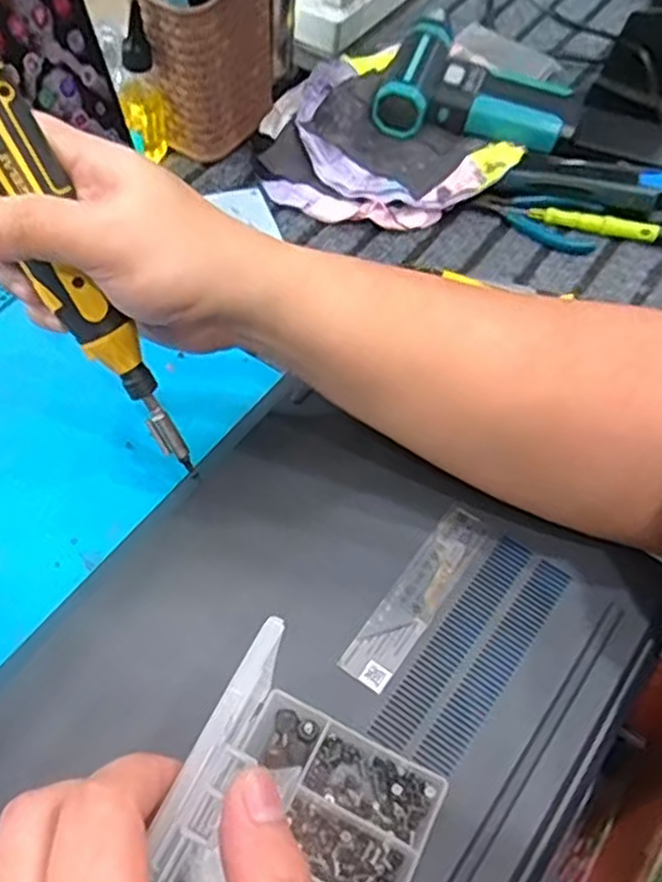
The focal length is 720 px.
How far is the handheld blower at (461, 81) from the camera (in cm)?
52.1
